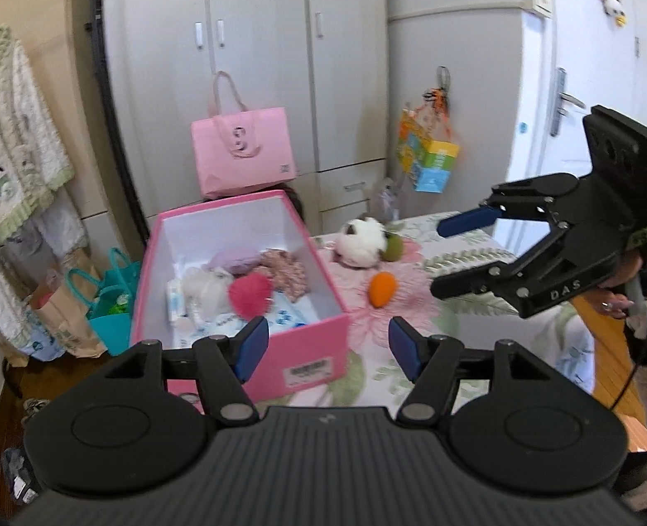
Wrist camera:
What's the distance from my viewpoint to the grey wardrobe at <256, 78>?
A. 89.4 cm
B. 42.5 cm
A
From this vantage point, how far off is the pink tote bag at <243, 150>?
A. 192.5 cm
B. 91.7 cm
B
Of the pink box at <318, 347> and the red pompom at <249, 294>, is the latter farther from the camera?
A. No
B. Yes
B
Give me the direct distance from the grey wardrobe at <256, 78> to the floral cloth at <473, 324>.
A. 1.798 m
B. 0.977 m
B
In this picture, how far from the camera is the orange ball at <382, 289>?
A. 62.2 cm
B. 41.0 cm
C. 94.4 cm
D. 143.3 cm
B
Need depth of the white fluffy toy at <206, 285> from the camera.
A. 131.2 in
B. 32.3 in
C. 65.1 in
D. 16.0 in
D
